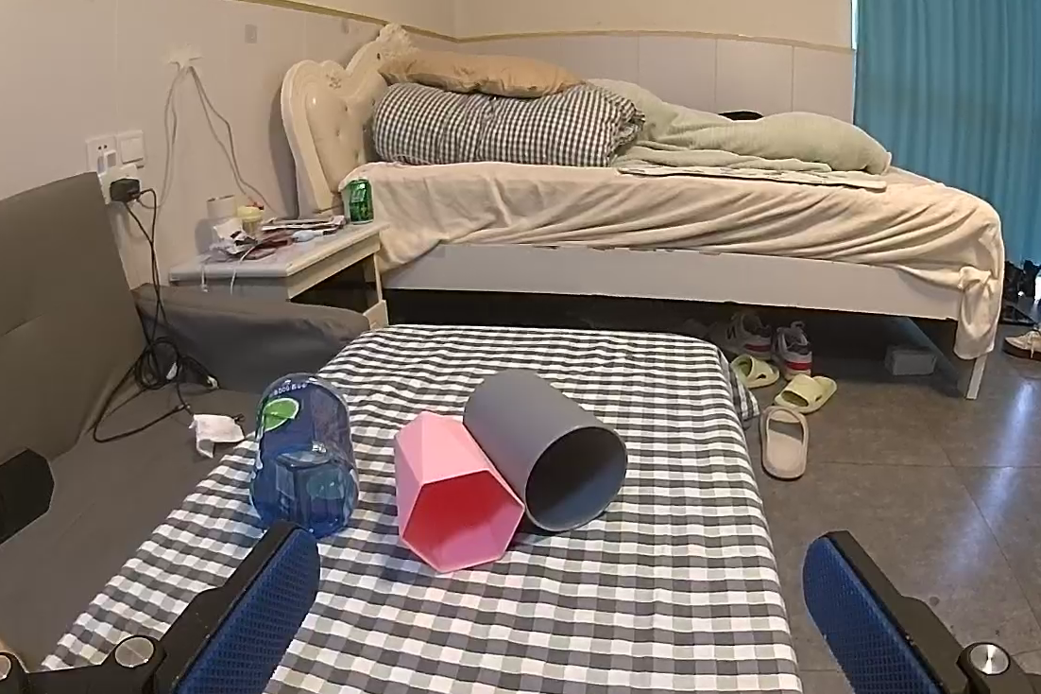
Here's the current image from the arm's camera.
nearer the camera? the smooth grey round cup at (552, 483) or the pink cup at (457, 509)
The pink cup
Determine the length of the smooth grey round cup at (552, 483). In centimeters, please.
Approx. 11.3 cm
What's the minimum gripper opening that fits around the pink cup at (457, 509)? In centimeters, please.
Approx. 6.3 cm
Does a 10 cm opening suffice to grasp the smooth grey round cup at (552, 483) across its width?
Yes
